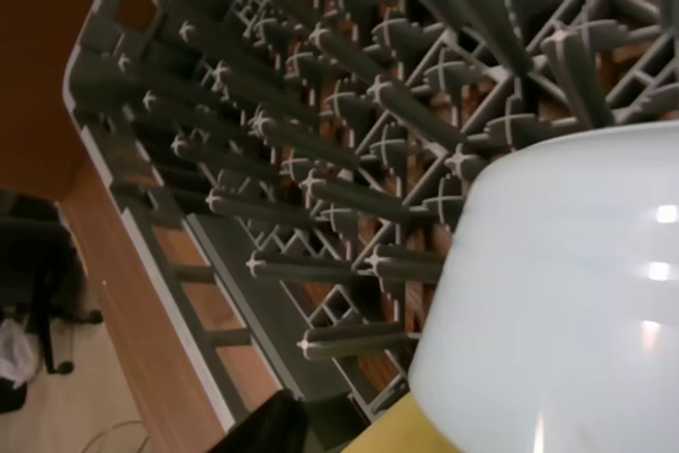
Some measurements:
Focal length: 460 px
Q: Is the claim 'the rack pegs located at 235,210 is not on the left side of the photo' correct?
A: no
Q: Suppose the rack pegs located at 235,210 gets flicked horizontally so it crosses the whole picture before leaving. Does it go right or left?
A: right
